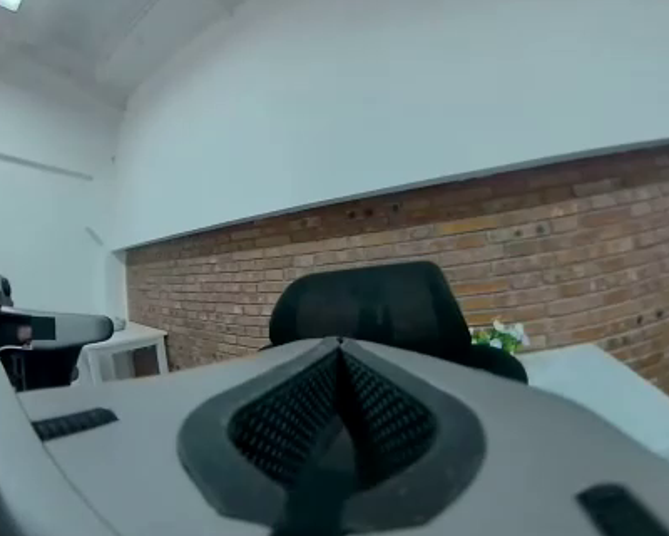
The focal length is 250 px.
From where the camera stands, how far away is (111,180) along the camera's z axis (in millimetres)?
1866

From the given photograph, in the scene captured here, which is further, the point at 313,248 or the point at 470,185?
the point at 313,248

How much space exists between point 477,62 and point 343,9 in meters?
0.74

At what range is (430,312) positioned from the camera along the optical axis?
0.38m

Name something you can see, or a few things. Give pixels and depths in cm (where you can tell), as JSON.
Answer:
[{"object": "black strap", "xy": [300, 521]}, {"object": "chair", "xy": [370, 307], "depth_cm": 42.9}]

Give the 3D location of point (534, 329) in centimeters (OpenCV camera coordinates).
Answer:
(69.7, 24.3, 76.3)

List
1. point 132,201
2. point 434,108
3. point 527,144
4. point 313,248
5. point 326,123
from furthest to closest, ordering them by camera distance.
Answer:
point 132,201, point 313,248, point 326,123, point 434,108, point 527,144

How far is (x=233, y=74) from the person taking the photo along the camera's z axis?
115.1 cm

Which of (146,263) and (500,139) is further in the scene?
(146,263)

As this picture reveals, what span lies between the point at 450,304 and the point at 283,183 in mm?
873

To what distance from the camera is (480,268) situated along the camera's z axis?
838 mm

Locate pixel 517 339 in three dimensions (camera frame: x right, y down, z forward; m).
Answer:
(0.626, 0.269, 0.769)

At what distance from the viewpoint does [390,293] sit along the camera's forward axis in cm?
41.8

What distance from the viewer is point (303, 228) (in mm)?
1144

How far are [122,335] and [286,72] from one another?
1995 mm

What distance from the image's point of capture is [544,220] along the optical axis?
726 millimetres

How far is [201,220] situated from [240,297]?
18.32 inches

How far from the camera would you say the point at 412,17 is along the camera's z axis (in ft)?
2.37
